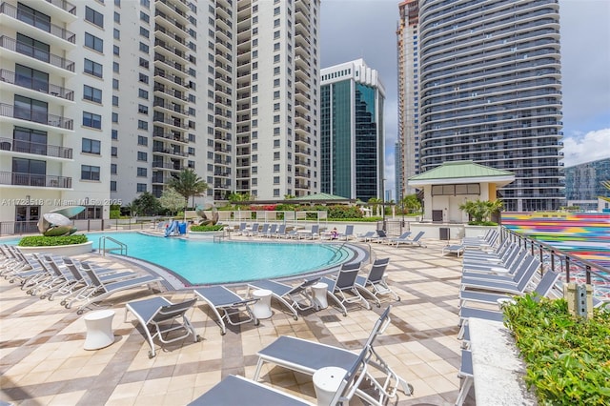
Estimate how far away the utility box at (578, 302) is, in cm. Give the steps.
Opposite edges: (578, 282), (578, 317)
Real size ≈ 30.8 cm
Size in pixels = 317 - 282 = 35 px
Focal length ≈ 290 px
Distance from the camera = focal length * real size / size in pixels = 290 * 30.8 / 35 = 255.2 cm
